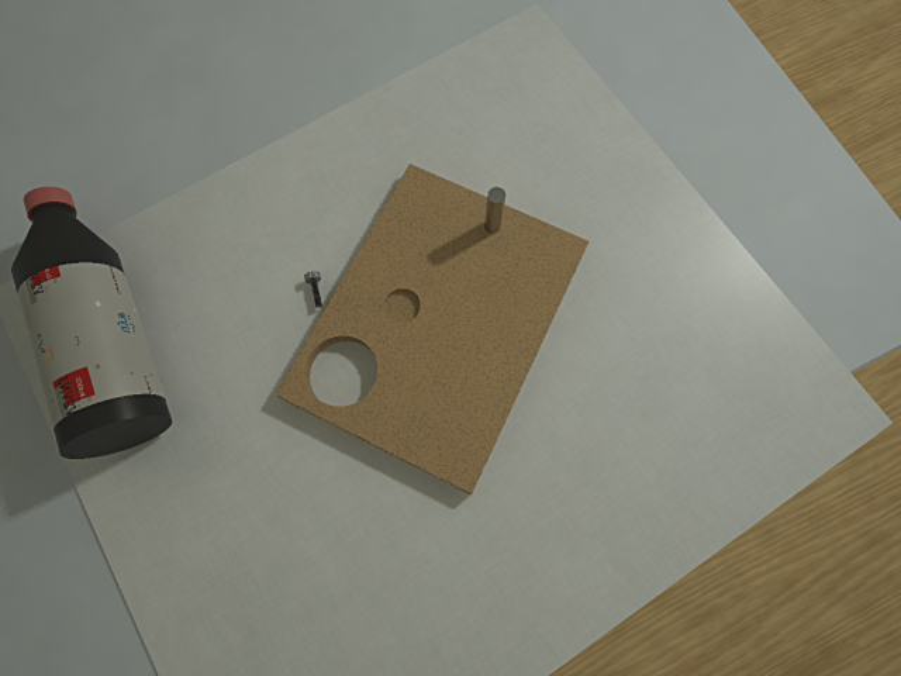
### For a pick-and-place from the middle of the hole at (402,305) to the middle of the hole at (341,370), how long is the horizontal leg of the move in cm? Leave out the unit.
6.3

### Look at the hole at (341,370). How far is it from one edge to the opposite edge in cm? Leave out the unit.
5.0

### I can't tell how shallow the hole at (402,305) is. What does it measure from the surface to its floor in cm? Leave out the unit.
0.5

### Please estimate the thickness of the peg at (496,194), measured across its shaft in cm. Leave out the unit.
1.2

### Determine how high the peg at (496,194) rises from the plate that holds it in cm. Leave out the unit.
4.5

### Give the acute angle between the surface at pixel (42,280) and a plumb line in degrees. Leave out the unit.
86

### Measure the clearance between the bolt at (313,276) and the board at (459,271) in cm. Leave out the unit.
0.6

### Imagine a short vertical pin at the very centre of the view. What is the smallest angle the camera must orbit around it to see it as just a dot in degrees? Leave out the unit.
16

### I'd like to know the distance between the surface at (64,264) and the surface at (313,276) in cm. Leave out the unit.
15.7

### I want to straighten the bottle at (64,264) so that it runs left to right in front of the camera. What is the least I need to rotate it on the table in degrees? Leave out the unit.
65

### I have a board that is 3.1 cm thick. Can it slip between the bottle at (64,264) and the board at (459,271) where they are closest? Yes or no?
Yes.

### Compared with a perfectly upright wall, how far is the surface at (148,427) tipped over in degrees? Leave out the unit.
0

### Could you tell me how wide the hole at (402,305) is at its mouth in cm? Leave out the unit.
2.6

